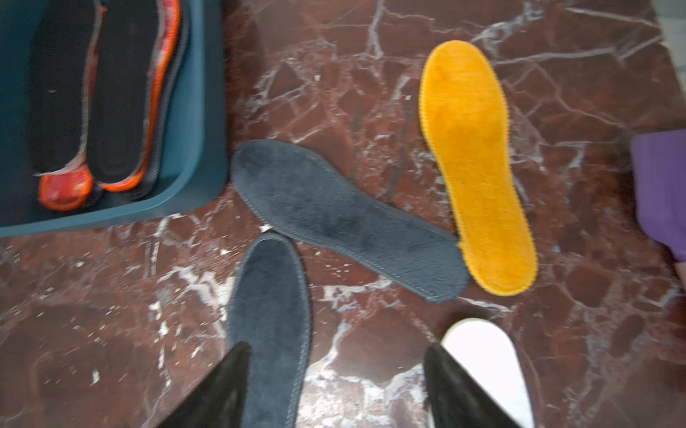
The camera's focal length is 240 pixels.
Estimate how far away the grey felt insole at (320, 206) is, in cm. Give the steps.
Real size ≈ 25.8 cm
Edge pixels: (233, 155), (463, 290)
Size in the image = √((463 − 233)² + (290 − 155)²) = 267 px
Distance = focal length × real size ÷ size in the image = 240 × 25.8 ÷ 267 = 23.2 cm
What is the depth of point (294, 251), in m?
0.24
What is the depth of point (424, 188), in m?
0.24
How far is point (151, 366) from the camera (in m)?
0.24
